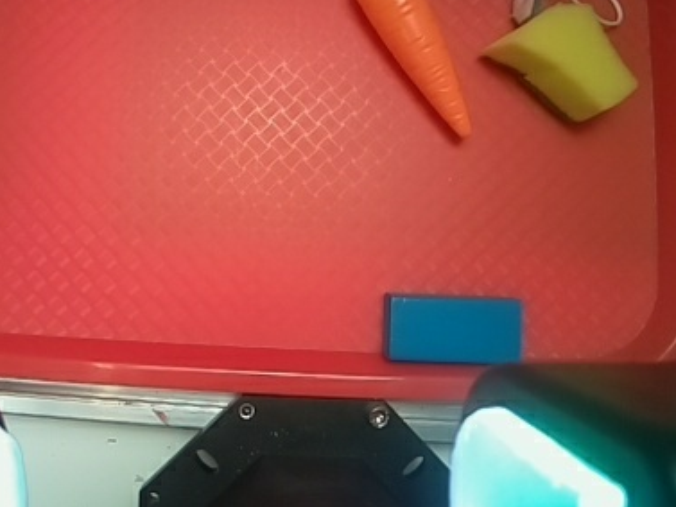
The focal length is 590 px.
### Find a red tray and give the pixel. (Use "unknown" if it's out of view.)
(138, 126)

### What is the distance between the camera and pixel (113, 414), in meters? Just the number.
0.277

### What's the z-distance of pixel (309, 472) from the camera, in meters? Just the number.
0.256

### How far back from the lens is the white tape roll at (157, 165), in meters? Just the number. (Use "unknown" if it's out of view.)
unknown

